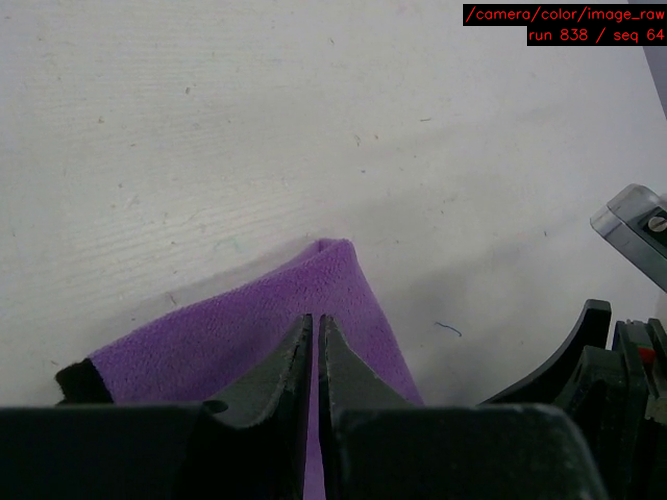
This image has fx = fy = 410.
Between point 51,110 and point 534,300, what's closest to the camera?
point 51,110
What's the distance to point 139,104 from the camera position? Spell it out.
one hundred ninety-two millimetres
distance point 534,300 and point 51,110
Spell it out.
three hundred twenty-four millimetres
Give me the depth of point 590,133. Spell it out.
three hundred ninety-five millimetres
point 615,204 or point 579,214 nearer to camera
point 615,204
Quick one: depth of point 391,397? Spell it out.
seventy-seven millimetres
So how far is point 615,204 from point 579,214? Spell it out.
two hundred thirty-nine millimetres
